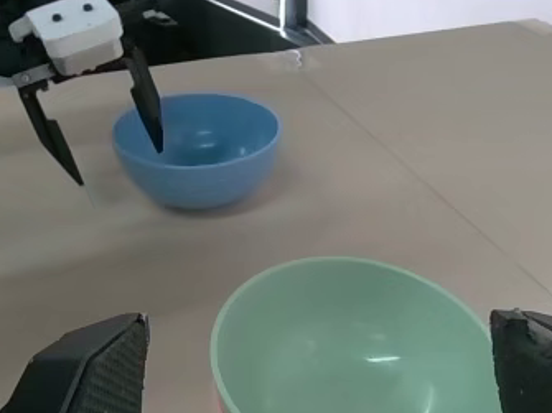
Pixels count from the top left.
Camera-to-spot at pixel (351, 176) range? I need it in millimetres.
The spot at pixel (351, 176) sits about 546 mm away.
Camera-to-spot at pixel (243, 106) range? I need it in millimetres.
The spot at pixel (243, 106) sits about 538 mm away.
Camera-to-spot at pixel (394, 142) range? I need it in millimetres.
The spot at pixel (394, 142) sits about 600 mm away.
Camera-to-spot at pixel (381, 296) range? I need it in millimetres.
The spot at pixel (381, 296) sits about 348 mm away.
Camera-to-spot at pixel (127, 270) range? I need it in millimetres.
The spot at pixel (127, 270) sits about 430 mm away.
Camera-to-spot at pixel (45, 83) range? I need it in millimetres.
The spot at pixel (45, 83) sits about 413 mm away.
How much distance lies between the spot at pixel (394, 142) and the spot at pixel (381, 296), point to point? I need it in millimetres.
About 278 mm, straight-line.
